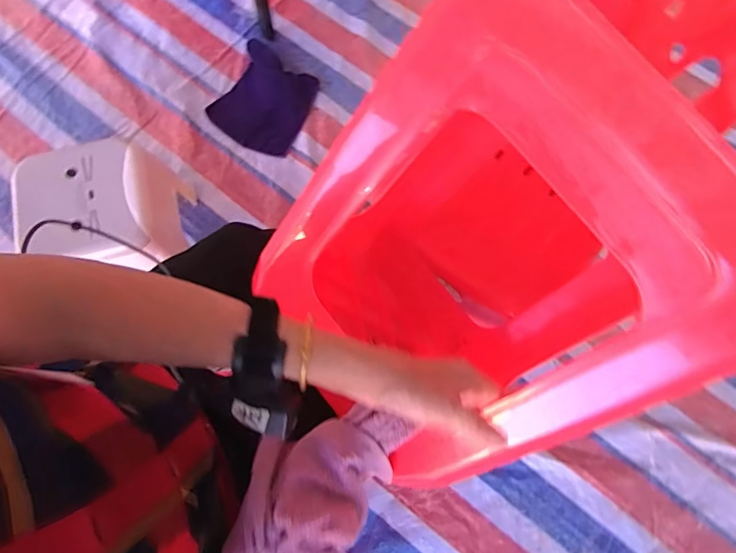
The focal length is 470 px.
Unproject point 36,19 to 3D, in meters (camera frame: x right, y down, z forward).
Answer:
(-0.876, -0.678, 1.244)

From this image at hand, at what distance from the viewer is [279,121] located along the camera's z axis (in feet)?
3.93

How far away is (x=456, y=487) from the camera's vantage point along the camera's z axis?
0.97 meters

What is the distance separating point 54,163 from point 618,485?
49.58 inches

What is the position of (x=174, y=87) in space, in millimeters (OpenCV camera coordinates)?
(-503, -491, 1225)

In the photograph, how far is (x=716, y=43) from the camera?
0.53 m

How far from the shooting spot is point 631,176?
11.58 inches

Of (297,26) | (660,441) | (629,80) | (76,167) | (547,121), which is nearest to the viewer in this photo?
(629,80)

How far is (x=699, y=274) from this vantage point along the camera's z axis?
0.953 feet

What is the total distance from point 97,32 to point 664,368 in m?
1.50

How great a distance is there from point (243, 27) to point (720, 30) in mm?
1141

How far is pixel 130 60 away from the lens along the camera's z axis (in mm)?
1251

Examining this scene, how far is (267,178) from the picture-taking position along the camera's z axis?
1.17 metres

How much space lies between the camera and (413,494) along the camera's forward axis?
968 millimetres

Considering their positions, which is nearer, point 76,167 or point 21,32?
point 76,167

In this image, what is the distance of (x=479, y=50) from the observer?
1.044 ft

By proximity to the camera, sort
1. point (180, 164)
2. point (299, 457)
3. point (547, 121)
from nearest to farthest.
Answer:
point (547, 121)
point (299, 457)
point (180, 164)

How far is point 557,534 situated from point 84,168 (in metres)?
1.15

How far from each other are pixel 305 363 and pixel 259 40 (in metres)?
1.20

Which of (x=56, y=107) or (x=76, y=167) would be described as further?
(x=56, y=107)

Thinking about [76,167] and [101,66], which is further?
[101,66]

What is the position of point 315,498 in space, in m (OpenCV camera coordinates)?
(-0.041, 0.174, 0.371)

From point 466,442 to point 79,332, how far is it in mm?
305
